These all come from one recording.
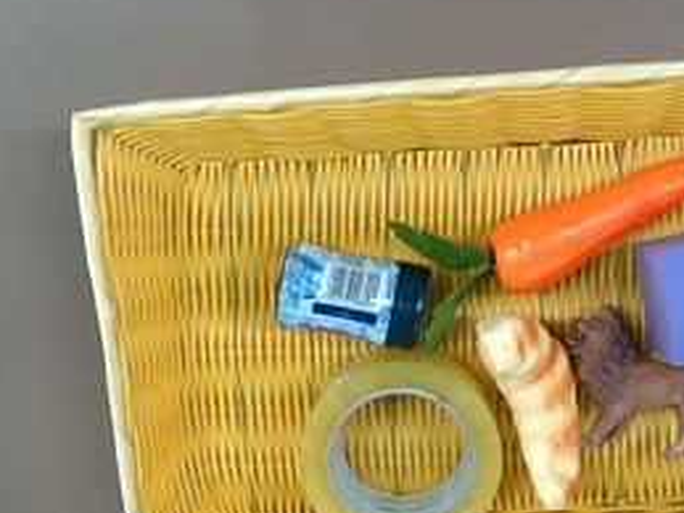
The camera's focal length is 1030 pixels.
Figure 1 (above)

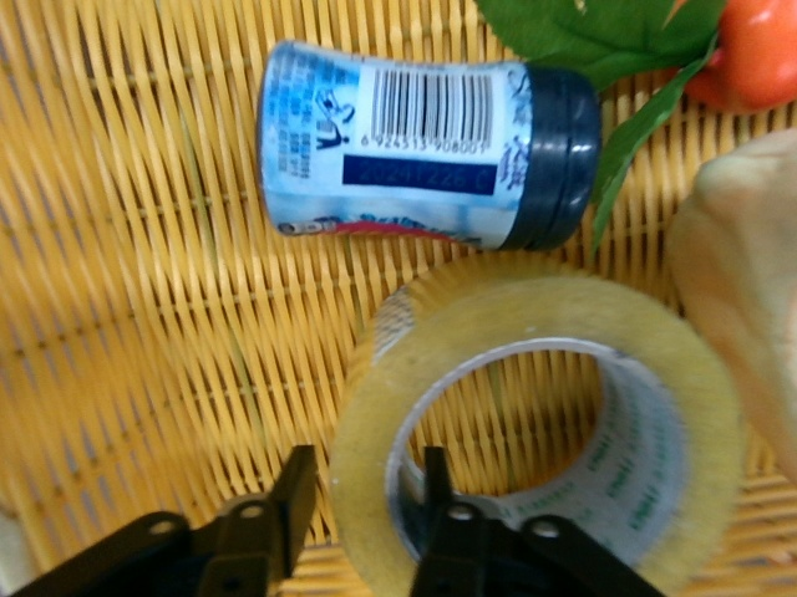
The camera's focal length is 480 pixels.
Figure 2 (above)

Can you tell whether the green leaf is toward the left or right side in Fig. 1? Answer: right
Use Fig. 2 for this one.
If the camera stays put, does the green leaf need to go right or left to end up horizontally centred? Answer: left
